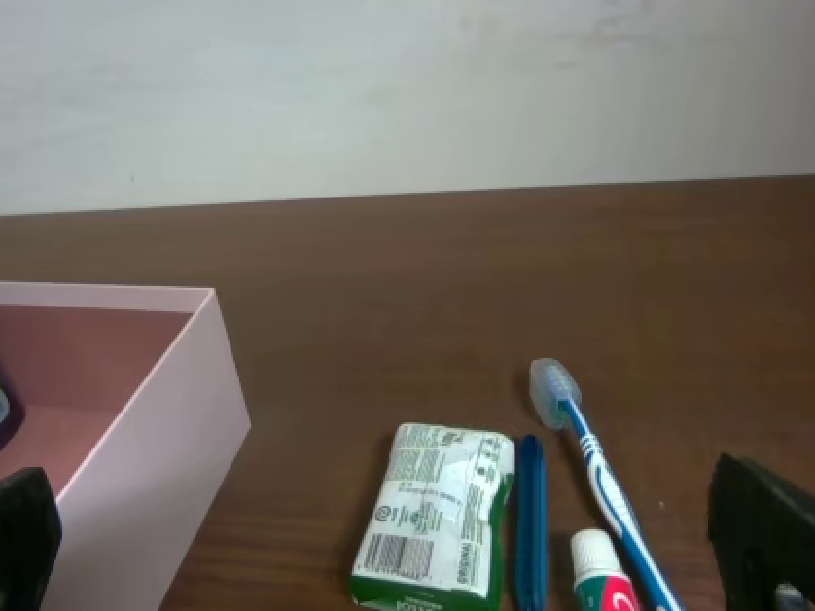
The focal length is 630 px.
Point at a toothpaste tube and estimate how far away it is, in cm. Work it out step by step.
Pixel: (603, 584)
Edges: (574, 589), (623, 572)
Size in pixels = sqrt((623 - 574)^2 + (589 - 572)^2) = 52 px
Real size: about 1.9 cm
Distance = focal length * real size / size in pixels = 630 * 1.9 / 52 = 23.0 cm
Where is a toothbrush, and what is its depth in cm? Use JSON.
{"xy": [551, 386], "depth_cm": 32.9}
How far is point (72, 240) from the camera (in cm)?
62.2
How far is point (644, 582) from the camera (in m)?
0.244
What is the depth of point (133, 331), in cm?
33.9
